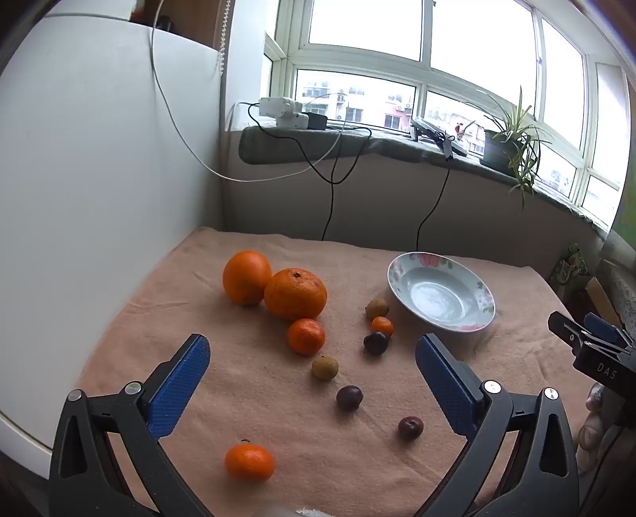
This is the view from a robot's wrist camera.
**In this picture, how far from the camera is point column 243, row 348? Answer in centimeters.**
24.8 centimetres

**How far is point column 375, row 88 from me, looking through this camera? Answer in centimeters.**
101.0 centimetres

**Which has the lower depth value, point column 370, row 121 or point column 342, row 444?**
point column 342, row 444

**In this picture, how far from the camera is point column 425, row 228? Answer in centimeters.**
56.8 centimetres

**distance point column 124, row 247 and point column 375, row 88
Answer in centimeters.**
131.4 centimetres

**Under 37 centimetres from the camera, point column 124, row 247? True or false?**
true

